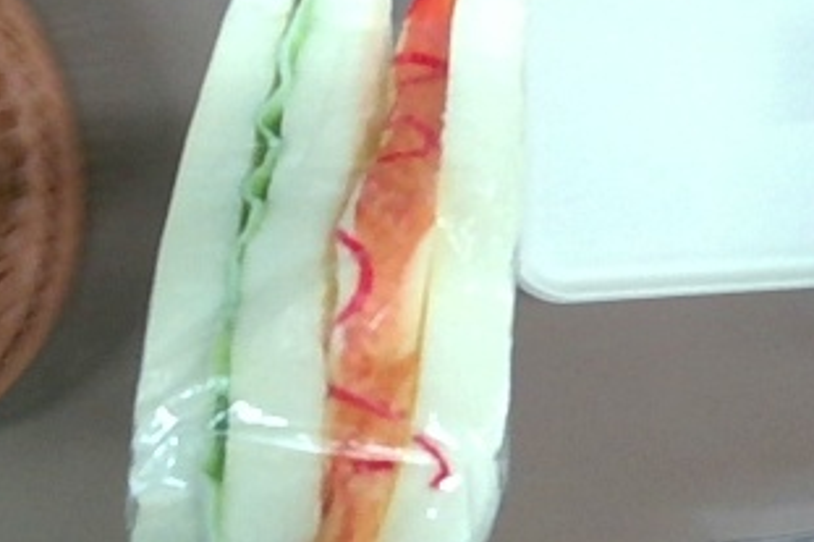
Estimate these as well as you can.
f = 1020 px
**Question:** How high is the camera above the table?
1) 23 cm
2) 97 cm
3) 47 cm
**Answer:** 3

